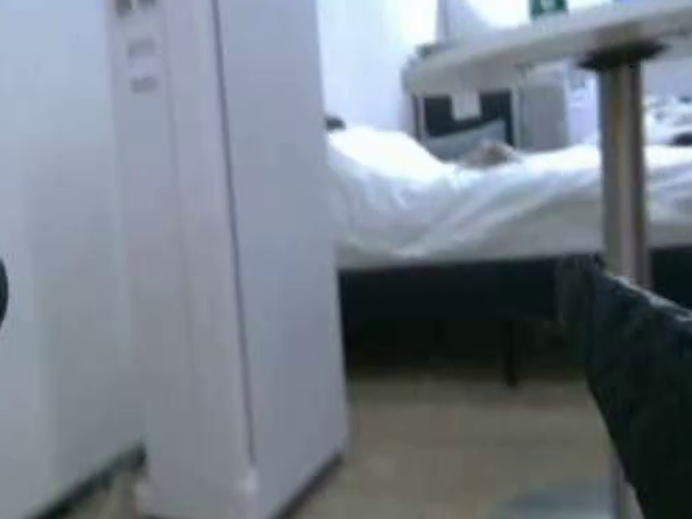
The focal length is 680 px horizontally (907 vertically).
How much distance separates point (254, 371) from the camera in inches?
54.06

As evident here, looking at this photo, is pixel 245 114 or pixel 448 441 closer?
pixel 245 114

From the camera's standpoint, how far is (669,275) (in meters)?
2.078

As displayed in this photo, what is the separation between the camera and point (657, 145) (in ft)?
6.928

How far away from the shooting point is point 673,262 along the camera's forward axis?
2.076m

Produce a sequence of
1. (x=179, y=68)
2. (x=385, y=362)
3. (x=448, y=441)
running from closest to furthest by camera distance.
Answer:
(x=179, y=68)
(x=448, y=441)
(x=385, y=362)

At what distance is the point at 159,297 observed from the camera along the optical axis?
1.363m

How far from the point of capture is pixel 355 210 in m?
2.313

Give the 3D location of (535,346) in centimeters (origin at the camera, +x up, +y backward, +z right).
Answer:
(-23.1, -253.7, 65.6)

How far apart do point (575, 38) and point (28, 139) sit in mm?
1181

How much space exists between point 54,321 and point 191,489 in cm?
50.4

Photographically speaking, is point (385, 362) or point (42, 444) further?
point (385, 362)

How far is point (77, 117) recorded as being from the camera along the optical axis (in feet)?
5.517

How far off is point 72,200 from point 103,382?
377 mm

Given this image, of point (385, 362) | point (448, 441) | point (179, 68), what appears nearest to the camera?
point (179, 68)

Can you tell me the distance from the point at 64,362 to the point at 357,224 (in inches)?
41.74

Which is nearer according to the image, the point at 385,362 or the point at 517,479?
the point at 517,479

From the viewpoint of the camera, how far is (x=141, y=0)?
1.310 m

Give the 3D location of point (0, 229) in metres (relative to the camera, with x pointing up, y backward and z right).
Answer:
(0.054, -1.425, -0.780)

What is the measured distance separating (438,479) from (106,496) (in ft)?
2.754

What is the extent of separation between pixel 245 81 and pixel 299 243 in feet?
1.075

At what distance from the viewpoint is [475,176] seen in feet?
7.203

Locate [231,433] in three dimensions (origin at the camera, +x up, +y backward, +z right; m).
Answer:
(-0.261, -1.337, -0.232)
